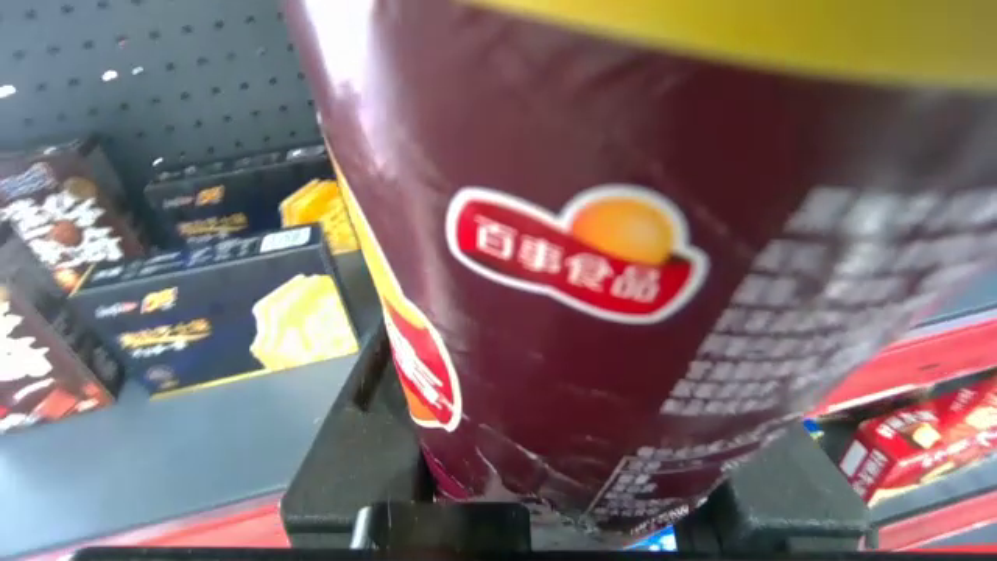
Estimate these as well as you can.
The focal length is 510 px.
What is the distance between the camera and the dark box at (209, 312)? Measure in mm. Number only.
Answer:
343
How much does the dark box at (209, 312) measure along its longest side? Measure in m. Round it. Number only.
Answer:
0.16
